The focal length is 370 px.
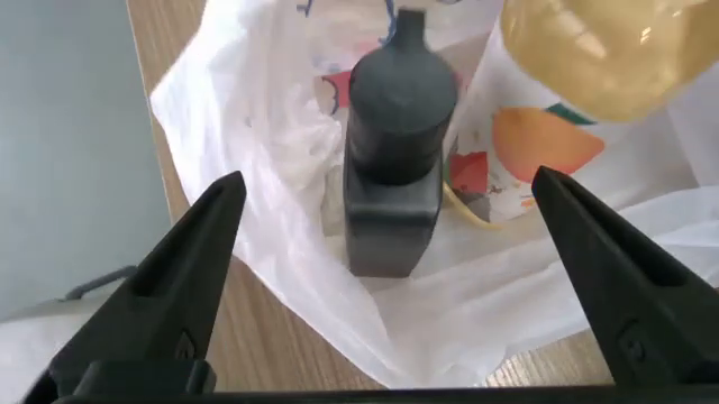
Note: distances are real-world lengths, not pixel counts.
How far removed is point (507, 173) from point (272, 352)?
0.151 m

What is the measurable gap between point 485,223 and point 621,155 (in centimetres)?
10.8

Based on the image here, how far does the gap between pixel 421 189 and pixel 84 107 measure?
140.8 centimetres

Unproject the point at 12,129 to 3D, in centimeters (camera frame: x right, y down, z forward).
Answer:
(-108.1, -21.8, 112.7)

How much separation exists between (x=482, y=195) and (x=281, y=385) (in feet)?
0.471

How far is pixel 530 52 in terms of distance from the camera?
116mm

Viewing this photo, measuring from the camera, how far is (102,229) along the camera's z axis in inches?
40.28

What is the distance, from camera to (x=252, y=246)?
0.559 ft

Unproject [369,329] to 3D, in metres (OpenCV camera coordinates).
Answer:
(0.003, 0.051, 0.144)

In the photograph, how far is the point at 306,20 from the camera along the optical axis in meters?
0.199

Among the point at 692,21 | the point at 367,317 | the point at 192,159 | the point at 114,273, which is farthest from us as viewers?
the point at 114,273

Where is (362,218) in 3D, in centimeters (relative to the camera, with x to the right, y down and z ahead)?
(0.0, 0.6, 12.1)

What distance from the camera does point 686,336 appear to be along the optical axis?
0.064m

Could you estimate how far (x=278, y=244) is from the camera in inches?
6.16

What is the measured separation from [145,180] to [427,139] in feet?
3.864

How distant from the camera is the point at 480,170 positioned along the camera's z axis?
0.533 ft

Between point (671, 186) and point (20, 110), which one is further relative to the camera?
point (20, 110)

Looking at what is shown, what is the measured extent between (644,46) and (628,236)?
0.163ft

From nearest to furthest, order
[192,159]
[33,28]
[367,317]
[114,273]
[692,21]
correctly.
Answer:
1. [692,21]
2. [367,317]
3. [192,159]
4. [114,273]
5. [33,28]

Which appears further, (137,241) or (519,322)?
(137,241)

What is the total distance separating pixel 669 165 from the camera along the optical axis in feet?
0.661

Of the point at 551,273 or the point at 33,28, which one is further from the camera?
the point at 33,28

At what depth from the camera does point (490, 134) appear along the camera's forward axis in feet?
0.478
